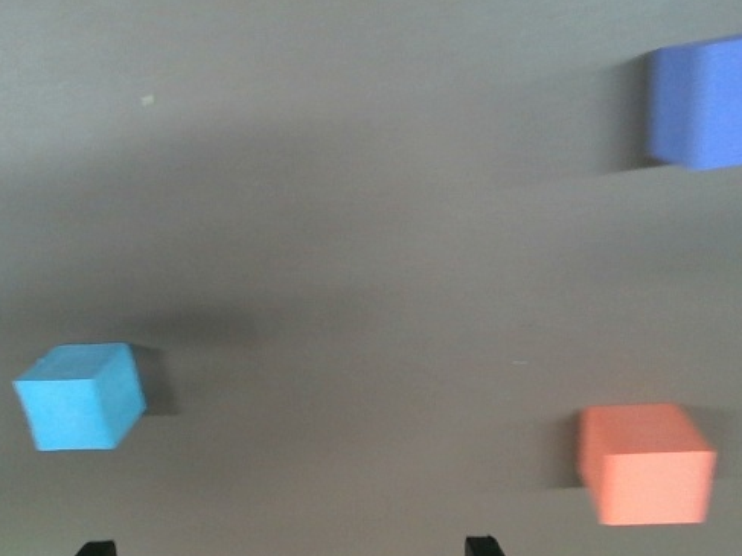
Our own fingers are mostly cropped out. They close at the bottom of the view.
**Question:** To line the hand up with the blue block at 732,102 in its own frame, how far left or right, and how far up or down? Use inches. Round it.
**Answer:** The sideways and vertical offset from the gripper's axis to the blue block at 732,102 is 8 in to the right and 6 in up.

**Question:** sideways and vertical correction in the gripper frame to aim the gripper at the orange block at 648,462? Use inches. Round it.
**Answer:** Shift 9 in to the right and 2 in down.

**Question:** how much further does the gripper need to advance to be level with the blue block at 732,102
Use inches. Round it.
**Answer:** About 6 in, forward only.

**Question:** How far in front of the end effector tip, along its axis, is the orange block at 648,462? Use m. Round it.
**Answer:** 0.21 m.

